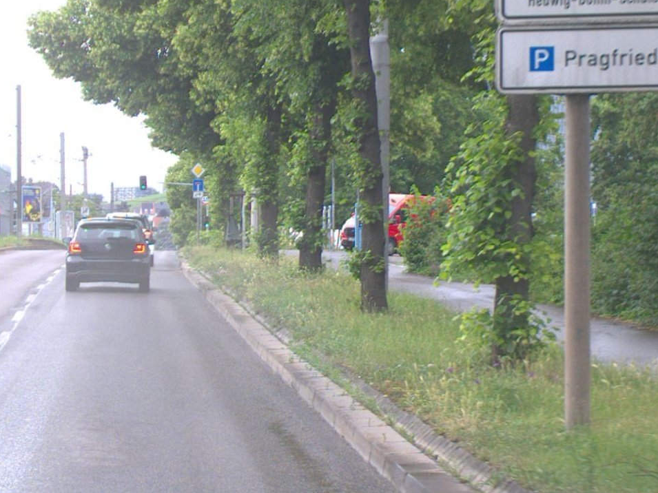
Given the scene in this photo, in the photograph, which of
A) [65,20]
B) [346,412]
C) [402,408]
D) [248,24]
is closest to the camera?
[402,408]

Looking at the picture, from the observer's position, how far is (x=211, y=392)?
22.2 metres

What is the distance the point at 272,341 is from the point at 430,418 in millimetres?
12818

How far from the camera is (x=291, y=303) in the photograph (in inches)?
1317

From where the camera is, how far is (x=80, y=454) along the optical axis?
16.6m

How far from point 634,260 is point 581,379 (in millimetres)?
16155

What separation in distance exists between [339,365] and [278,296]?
13027 millimetres

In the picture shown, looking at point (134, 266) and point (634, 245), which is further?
point (134, 266)

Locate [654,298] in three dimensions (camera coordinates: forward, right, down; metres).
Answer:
(32.19, 4.41, 0.70)

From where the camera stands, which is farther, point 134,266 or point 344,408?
point 134,266

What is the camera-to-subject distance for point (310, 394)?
2204cm

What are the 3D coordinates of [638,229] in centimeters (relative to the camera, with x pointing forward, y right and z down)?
(3276, 426, -23)

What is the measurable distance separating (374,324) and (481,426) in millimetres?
11141

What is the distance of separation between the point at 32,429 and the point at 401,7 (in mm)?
18032

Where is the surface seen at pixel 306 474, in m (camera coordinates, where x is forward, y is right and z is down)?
(15.82, -0.15, 1.52)

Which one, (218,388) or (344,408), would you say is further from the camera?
(218,388)

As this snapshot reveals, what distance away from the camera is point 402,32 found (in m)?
38.8

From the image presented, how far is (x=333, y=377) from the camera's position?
73.1ft

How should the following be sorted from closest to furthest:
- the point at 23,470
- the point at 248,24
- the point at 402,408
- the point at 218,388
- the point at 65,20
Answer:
1. the point at 23,470
2. the point at 402,408
3. the point at 218,388
4. the point at 248,24
5. the point at 65,20

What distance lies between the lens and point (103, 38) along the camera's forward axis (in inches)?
2902

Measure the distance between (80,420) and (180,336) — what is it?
38.2 feet

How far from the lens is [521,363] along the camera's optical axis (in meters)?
20.8

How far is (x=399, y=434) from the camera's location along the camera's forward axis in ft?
55.9
